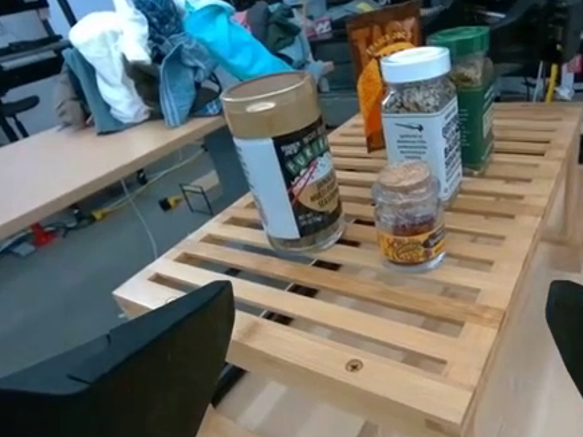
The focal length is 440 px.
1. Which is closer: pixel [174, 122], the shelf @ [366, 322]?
The shelf @ [366, 322].
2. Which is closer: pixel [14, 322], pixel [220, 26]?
Pixel [220, 26].
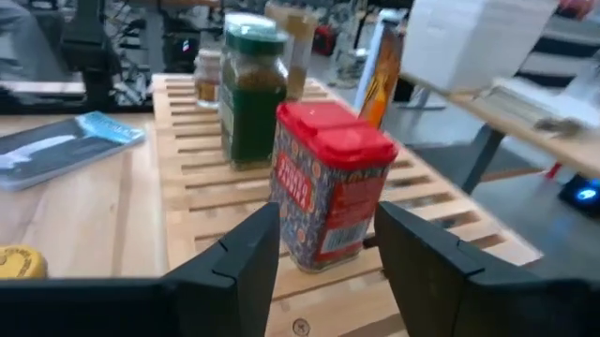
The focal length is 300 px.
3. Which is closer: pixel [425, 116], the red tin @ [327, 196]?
The red tin @ [327, 196].
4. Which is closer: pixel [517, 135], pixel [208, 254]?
Pixel [208, 254].
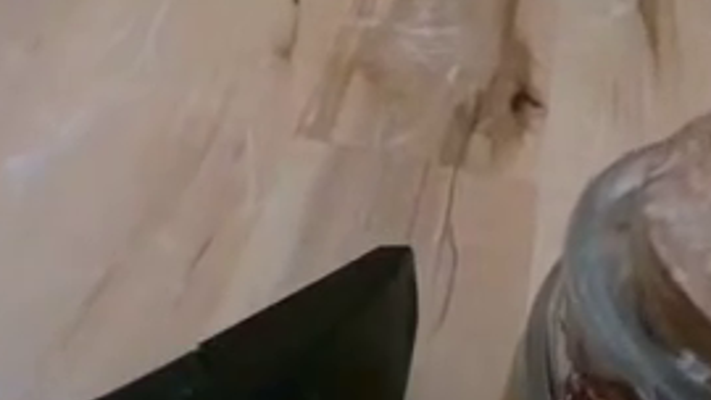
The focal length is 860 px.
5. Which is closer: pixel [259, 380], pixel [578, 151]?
Pixel [259, 380].
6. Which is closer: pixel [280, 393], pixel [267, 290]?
Pixel [280, 393].
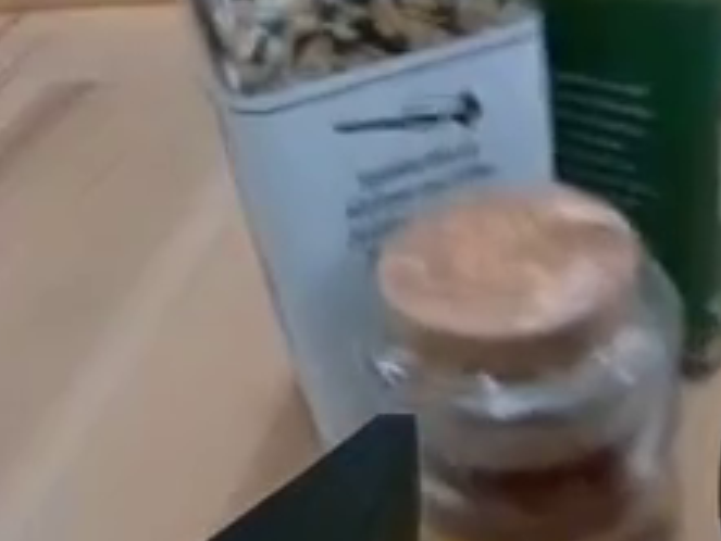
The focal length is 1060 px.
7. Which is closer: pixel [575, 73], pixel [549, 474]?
Pixel [549, 474].
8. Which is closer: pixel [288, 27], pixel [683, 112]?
Pixel [288, 27].
